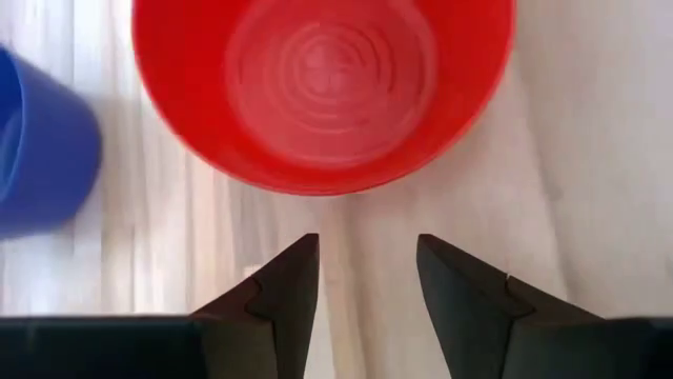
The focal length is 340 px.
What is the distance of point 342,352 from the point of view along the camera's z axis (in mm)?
146

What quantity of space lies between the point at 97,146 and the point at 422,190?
0.20 meters

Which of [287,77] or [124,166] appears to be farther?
[124,166]

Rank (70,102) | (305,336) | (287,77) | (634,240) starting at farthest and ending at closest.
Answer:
(70,102)
(287,77)
(634,240)
(305,336)

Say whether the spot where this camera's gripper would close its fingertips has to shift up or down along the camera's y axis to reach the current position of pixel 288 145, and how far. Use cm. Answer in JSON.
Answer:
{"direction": "up", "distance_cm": 4.0}

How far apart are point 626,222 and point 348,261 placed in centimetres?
10.6

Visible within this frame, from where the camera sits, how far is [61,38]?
0.24 meters

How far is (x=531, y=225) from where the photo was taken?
131mm

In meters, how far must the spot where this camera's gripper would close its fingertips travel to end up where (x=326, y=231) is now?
0.05

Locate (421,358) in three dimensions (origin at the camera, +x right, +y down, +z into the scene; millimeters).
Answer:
(33, 66, 136)

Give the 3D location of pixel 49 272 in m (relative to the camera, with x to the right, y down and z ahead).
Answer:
(-0.180, 0.049, 0.209)

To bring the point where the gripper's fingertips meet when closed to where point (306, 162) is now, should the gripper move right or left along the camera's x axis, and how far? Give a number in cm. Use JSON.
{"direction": "left", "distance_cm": 2.5}

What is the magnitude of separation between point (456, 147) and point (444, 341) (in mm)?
84

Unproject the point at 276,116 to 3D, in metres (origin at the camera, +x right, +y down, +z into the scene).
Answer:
(-0.029, -0.035, 0.156)

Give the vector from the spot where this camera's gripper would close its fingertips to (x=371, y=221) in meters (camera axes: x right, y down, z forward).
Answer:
(0.004, -0.006, 0.041)

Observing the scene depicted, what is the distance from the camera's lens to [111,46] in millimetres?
223

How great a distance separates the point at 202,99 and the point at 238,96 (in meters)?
0.02

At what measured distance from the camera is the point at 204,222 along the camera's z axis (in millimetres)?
179

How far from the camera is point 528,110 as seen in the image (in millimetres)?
137

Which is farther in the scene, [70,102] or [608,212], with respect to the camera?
[70,102]

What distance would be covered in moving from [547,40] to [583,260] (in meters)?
0.09

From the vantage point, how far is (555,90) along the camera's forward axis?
0.444 ft

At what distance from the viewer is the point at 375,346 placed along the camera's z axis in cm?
14.2

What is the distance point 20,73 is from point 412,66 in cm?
19.7

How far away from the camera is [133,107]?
208 millimetres

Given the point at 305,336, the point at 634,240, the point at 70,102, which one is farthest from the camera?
the point at 70,102

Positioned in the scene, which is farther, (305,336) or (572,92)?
(572,92)
